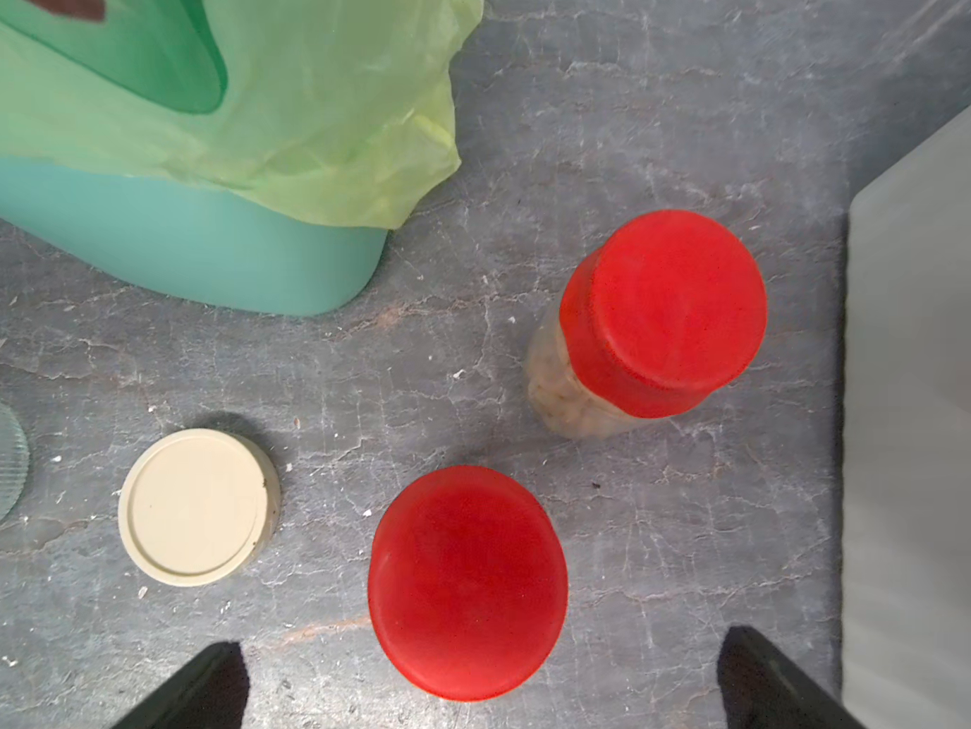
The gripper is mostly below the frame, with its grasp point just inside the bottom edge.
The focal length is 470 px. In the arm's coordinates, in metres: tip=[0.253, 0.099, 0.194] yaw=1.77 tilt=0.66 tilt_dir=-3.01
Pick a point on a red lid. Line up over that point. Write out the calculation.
Red lid: at (465, 557)
Where the gripper would land: (464, 617)
Error right in the image: about 0.000 m
Error up in the image: about 0.016 m
Image right, in the arm's axes = (cos(yaw), sin(yaw)) = (cos(1.77), sin(1.77)) = (-0.198, 0.980)
Image up, in the arm's axes = (-sin(yaw), cos(yaw)) = (-0.980, -0.198)
Move = error right * image right + error up * image up = 0.000 * (-0.198, 0.980) + 0.016 * (-0.980, -0.198) = (-0.016, -0.003) m
Goal = tip + move = (0.253, 0.099) + (-0.016, -0.003) = (0.237, 0.096) m
Distance to move = sqrt((-0.016)^2 + (-0.003)^2) = 0.016 m
Lined up before moving (within 0.02 m)? 0.016 < 0.02, so yes
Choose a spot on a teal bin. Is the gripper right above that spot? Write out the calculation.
Teal bin: at (193, 242)
Where the gripper would land: (464, 617)
Error right in the image: about -0.108 m
Error up in the image: about 0.125 m
Image right, in the arm's axes = (cos(yaw), sin(yaw)) = (cos(1.77), sin(1.77)) = (-0.198, 0.980)
Image up, in the arm's axes = (-sin(yaw), cos(yaw)) = (-0.980, -0.198)
Move = error right * image right + error up * image up = -0.108 * (-0.198, 0.980) + 0.125 * (-0.980, -0.198) = (-0.101, -0.131) m
Goal = tip + move = (0.253, 0.099) + (-0.101, -0.131) = (0.152, -0.032) m
Distance to move = sqrt((-0.101)^2 + (-0.131)^2) = 0.165 m
Lined up (within 0.02 m)? 0.165 >= 0.02, so no
